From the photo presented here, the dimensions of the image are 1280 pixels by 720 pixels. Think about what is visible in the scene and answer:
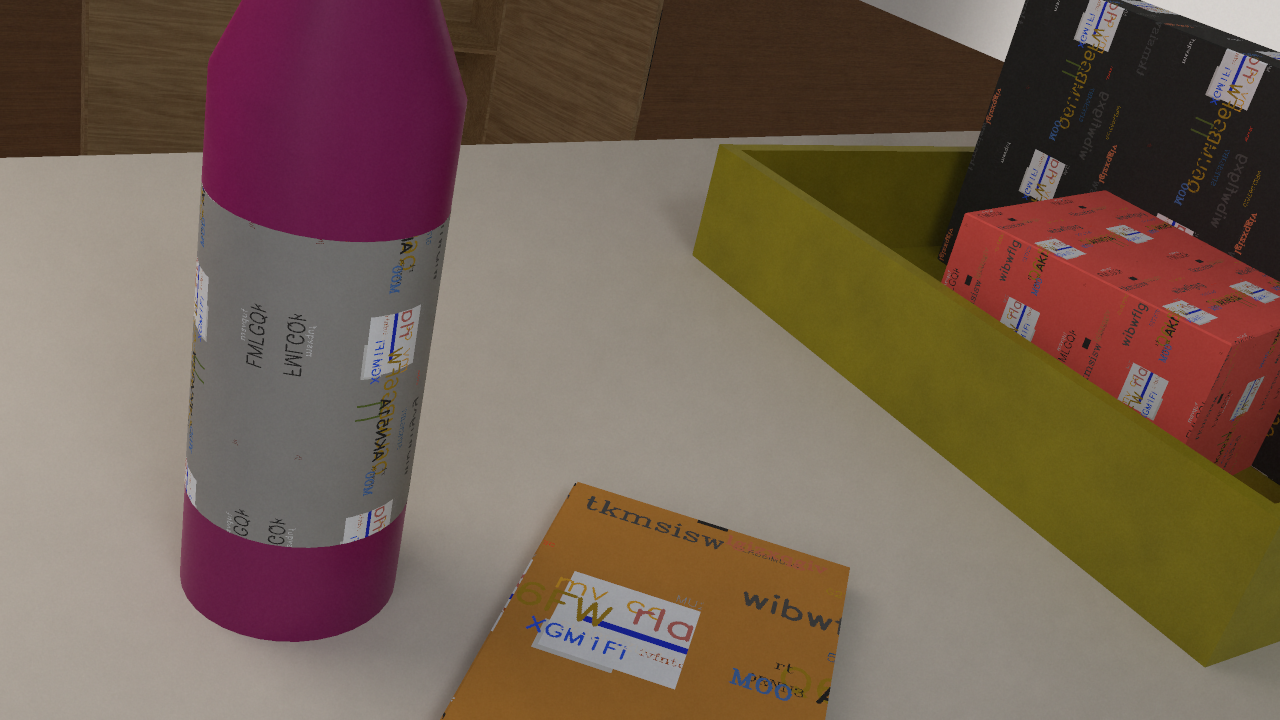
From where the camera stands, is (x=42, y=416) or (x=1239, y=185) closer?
(x=42, y=416)

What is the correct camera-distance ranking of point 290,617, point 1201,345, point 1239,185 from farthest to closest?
point 1239,185, point 1201,345, point 290,617

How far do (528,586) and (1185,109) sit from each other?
1.598ft

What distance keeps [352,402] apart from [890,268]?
35.6 cm

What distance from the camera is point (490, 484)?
1.796 ft

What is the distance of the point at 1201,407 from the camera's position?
0.605m

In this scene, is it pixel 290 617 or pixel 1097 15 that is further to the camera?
pixel 1097 15

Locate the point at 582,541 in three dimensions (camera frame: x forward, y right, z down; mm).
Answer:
(506, -23, 71)

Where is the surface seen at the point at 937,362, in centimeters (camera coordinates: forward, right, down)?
(65.1, 15.0, 0.1)

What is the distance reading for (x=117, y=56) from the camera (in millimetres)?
2335

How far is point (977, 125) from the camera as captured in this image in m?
4.798

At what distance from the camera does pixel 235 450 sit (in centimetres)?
40.6

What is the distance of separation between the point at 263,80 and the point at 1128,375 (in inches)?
17.59

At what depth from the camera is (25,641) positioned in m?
0.414

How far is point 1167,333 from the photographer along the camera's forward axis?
0.611 metres

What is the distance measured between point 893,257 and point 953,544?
166mm

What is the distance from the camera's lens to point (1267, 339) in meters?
0.621

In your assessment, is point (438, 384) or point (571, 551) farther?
point (438, 384)

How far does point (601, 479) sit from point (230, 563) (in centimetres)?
18.6

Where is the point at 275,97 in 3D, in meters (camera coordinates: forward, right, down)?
(0.354, -0.100, -0.072)

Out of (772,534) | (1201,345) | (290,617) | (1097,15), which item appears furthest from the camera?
(1097,15)

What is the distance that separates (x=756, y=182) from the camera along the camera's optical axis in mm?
761

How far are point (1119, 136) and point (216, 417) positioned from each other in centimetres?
57.3
